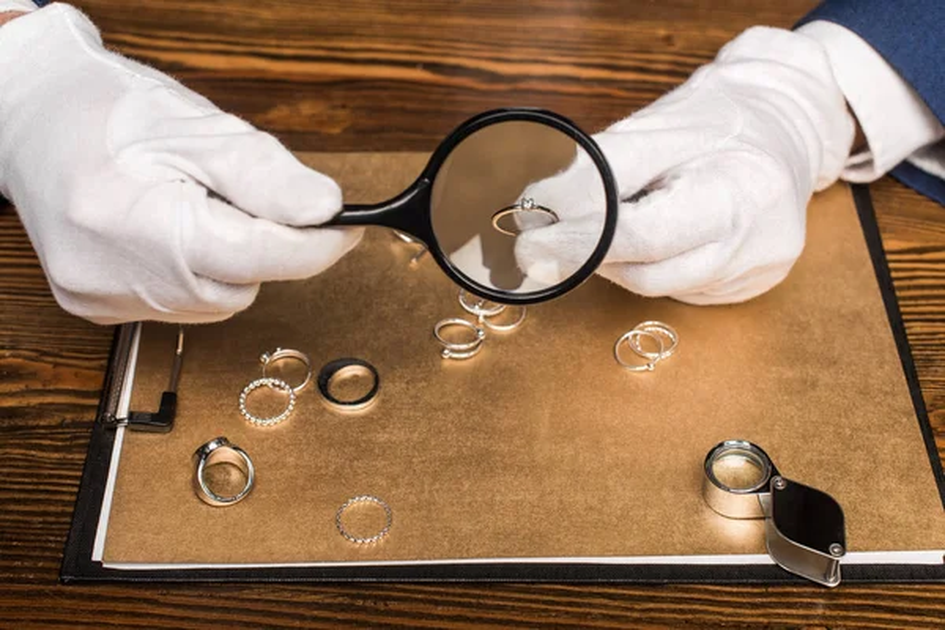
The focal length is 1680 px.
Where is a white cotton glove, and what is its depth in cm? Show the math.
Pixel: (709, 175)
Opposite edges: (548, 279), (835, 84)
Span in the image = √((835 - 548)² + (279 - 84)²) = 347 px
Actual span ≈ 13.4 cm
Distance from the camera = focal length · actual span / span in the image = 1680 · 13.4 / 347 = 64.9 cm
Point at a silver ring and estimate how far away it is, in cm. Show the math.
Pixel: (216, 457)
Opposite edges: (221, 437), (222, 506)
Span in the image = √((222 - 221)² + (506 - 437)²) = 69 px
Actual span ≈ 2.6 cm
Distance from the camera = focal length · actual span / span in the image = 1680 · 2.6 / 69 = 63.3 cm
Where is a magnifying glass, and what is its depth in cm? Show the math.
Pixel: (501, 203)
Opposite edges: (331, 222), (615, 188)
Span in the image = √((615 - 331)² + (222 - 188)²) = 286 px
Actual span ≈ 9.9 cm
Distance from the camera = focal length · actual span / span in the image = 1680 · 9.9 / 286 = 58.2 cm
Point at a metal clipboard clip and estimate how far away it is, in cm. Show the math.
Pixel: (118, 381)
Opposite edges: (139, 323), (144, 430)
Span in the image = √((144 - 139)² + (430 - 323)²) = 107 px
Actual span ≈ 4.1 cm
Distance from the camera = focal length · actual span / span in the image = 1680 · 4.1 / 107 = 64.4 cm
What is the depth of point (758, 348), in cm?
67.5
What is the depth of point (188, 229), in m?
0.580
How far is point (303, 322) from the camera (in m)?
0.681
